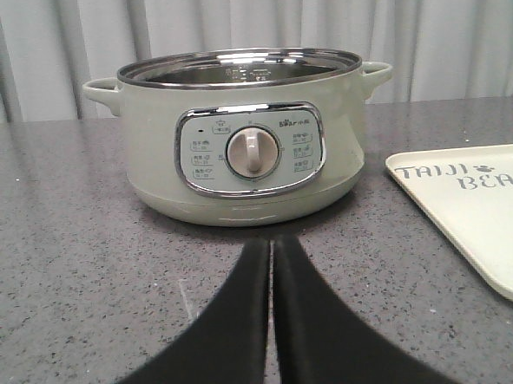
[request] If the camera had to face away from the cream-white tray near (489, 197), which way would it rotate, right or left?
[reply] Left
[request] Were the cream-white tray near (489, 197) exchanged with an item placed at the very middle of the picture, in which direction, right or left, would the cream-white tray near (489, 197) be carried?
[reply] Left
